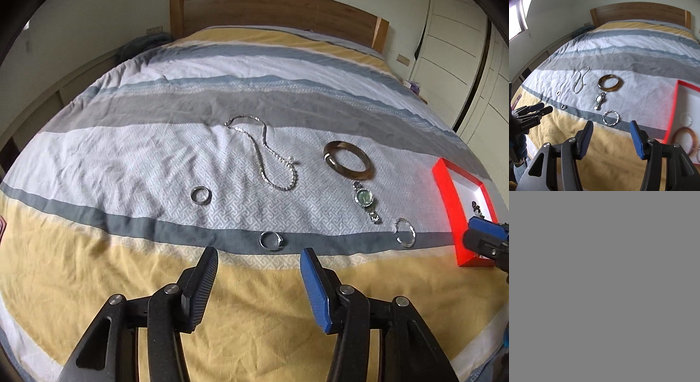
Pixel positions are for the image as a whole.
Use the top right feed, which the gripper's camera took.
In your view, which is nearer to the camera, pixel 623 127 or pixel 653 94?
pixel 623 127

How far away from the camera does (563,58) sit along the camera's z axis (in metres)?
0.598

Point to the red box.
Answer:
(677, 101)

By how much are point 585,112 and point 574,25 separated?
211.3 cm

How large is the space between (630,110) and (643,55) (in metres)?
0.300

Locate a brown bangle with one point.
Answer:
(684, 139)

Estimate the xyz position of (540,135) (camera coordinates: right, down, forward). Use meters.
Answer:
(-0.221, 0.130, 0.226)

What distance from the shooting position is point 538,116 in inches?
5.95

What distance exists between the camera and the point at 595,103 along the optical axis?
256mm

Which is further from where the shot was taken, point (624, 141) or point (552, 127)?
point (552, 127)

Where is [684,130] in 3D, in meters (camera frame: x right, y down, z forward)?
(0.188, 0.081, 0.137)

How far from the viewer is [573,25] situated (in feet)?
4.806

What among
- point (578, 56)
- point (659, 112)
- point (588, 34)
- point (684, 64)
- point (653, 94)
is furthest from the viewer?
point (588, 34)

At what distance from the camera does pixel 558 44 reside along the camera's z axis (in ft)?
4.444

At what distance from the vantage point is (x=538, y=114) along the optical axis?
0.543 feet

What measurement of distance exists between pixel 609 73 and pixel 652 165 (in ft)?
1.045

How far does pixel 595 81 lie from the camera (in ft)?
1.042

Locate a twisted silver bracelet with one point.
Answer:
(611, 118)

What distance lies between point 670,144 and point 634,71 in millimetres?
255

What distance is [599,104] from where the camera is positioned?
9.77 inches
